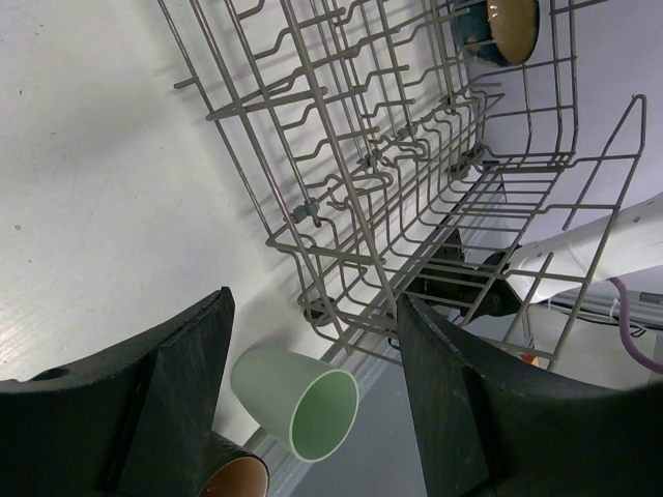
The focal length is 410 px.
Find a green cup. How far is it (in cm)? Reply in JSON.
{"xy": [300, 393], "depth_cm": 31.1}
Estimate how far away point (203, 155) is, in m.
0.338
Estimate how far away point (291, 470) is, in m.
0.458
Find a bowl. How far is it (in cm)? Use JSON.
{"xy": [495, 33], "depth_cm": 46.1}
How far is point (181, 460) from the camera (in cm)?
10.1
